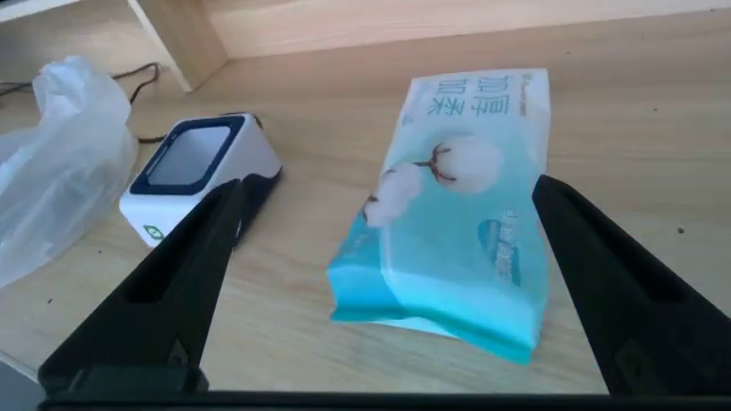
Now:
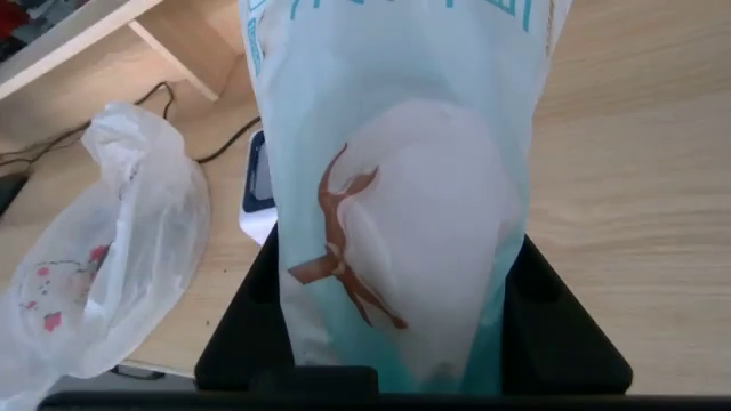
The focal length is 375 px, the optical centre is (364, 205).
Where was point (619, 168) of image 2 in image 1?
hidden
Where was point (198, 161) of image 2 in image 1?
[139, 140]
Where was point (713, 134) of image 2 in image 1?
hidden
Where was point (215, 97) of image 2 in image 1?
[189, 89]
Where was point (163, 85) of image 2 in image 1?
[154, 65]
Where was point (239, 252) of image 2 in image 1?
[123, 238]
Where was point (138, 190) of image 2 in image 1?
[47, 141]
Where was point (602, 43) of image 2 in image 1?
hidden
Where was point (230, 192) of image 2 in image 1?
hidden
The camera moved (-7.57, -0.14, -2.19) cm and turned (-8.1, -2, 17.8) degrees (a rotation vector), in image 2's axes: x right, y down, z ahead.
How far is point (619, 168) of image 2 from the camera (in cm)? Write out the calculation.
In image 1: hidden, so can't triangulate
Depth ~ 25.8 cm
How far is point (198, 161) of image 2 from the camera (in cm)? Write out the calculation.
In image 1: (139, 140)
Lens distortion: small
Without the rotation = (139, 140) rotated by (8.1, 2, -17.8) degrees = (135, 158)
Parallax in x = 135 - 198 = -63 px
Pixels from centre = 135 - 364 = -229 px
Depth = (focal length * move right - pixels from centre * move ahead) / parallax = (375 * (-7.57) - (-229) * (-2.19)) / (-63) = (-2838.75 - 501.51) / (-63) = -3340.26 / (-63) = 53.0 cm
